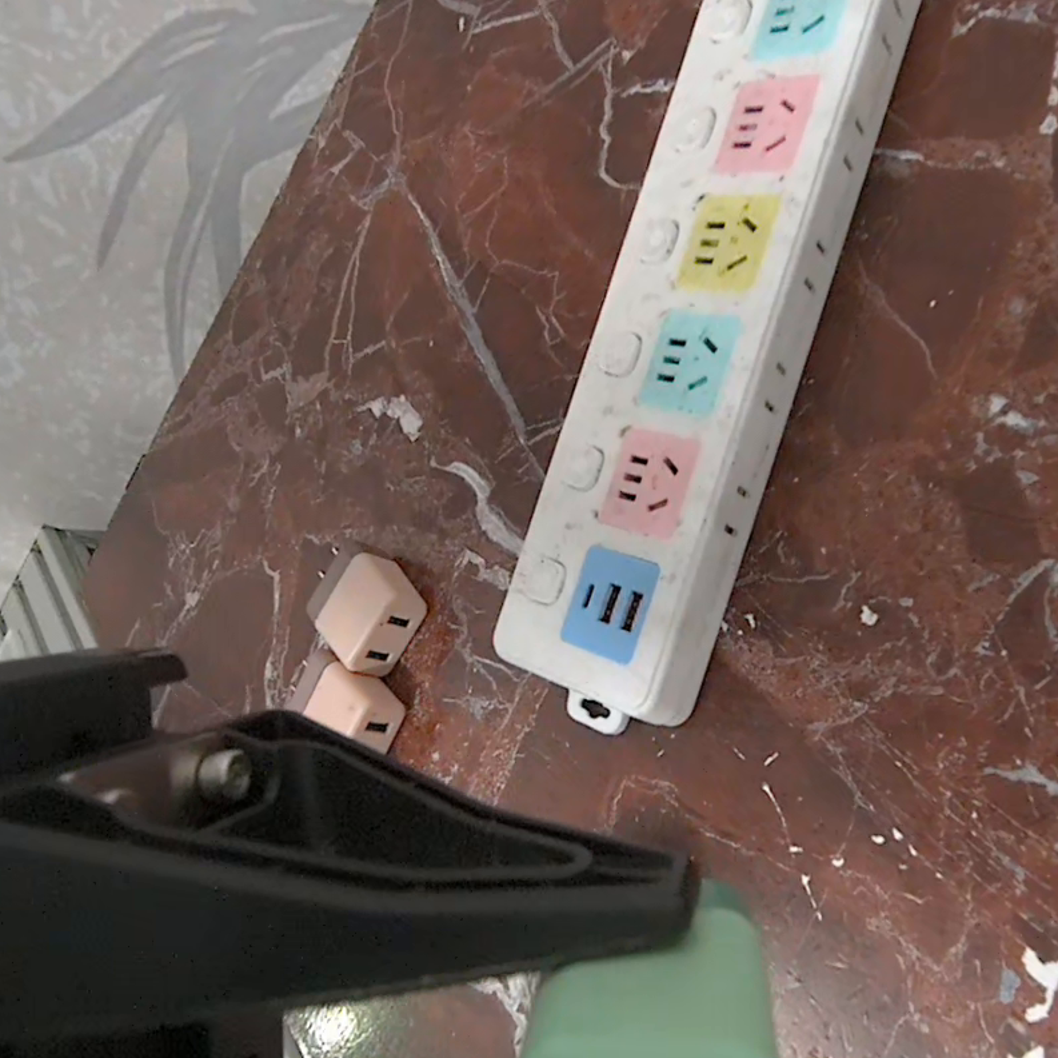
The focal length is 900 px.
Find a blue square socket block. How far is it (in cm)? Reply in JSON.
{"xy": [619, 581], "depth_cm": 31.3}
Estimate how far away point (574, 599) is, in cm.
32.3
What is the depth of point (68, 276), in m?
0.60
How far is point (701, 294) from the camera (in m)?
0.32
